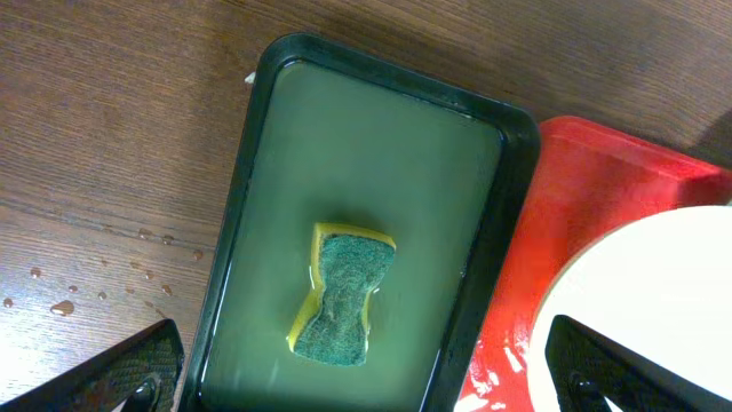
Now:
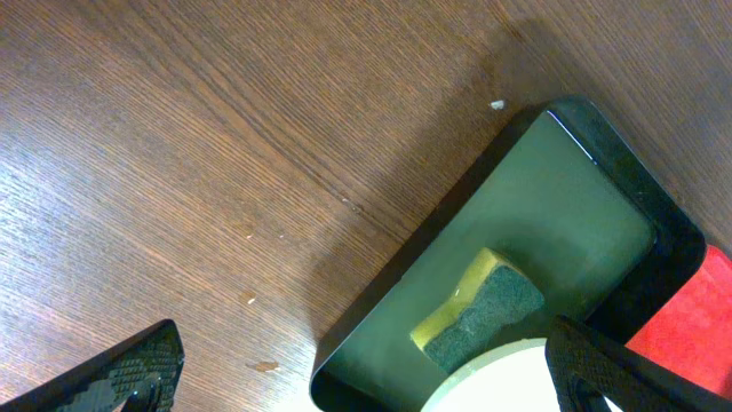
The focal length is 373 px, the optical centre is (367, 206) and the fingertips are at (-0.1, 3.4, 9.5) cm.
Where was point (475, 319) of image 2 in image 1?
[332, 299]
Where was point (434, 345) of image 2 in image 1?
[301, 341]
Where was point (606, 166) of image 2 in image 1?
[393, 86]
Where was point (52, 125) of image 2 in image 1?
out of view
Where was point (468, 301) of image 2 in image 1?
[321, 284]
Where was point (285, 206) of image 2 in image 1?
[92, 268]
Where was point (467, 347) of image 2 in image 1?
[334, 331]
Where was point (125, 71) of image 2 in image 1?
out of view
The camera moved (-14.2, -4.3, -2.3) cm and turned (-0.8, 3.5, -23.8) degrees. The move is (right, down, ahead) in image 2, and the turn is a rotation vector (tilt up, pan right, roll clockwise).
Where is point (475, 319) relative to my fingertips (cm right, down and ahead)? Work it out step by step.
In image 1: (332, 299)
Lens distortion: small
With the camera's turn undone = (332, 299) rotated by (0.8, -3.5, 23.8) degrees = (276, 268)
Shift in x = 276 - 475 = -199 px
Pixels from centre = 276 - 367 = -91 px
Depth = (focal length * move right - pixels from centre * move ahead) / shift = (373 * (-14.2) - (-91) * (-2.3)) / (-199) = (-5296.6 - 209.3) / (-199) = -5505.9 / (-199) = 27.7 cm
Right of the camera = (x - centre x) * depth / focal length = (475 - 367) * 27.7 / 373 = 8.0 cm
Down from the camera = (y - centre y) * depth / focal length = (319 - 206) * 27.7 / 373 = 8.4 cm
Offset = (right, down, depth) - fingertips = (8.0, 8.4, 27.7) - (-0.1, 3.4, 9.5) = (8.1, 5.0, 18.2) cm
Between the fingers? no
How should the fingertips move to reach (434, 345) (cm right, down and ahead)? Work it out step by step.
In image 1: (301, 341)
Lens distortion: small
With the camera's turn undone = (301, 341) rotated by (0.8, -3.5, 23.8) degrees = (229, 294)
Shift in x = 229 - 434 = -205 px
Pixels from centre = 229 - 367 = -138 px
Depth = (focal length * move right - pixels from centre * move ahead) / shift = (373 * (-14.2) - (-138) * (-2.3)) / (-205) = (-5296.6 - 317.4) / (-205) = -5614 / (-205) = 27.4 cm
Right of the camera = (x - centre x) * depth / focal length = (434 - 367) * 27.4 / 373 = 4.9 cm
Down from the camera = (y - centre y) * depth / focal length = (345 - 206) * 27.4 / 373 = 10.2 cm
Offset = (right, down, depth) - fingertips = (4.9, 10.2, 27.4) - (-0.1, 3.4, 9.5) = (5.0, 6.8, 17.9) cm
Between the fingers? no
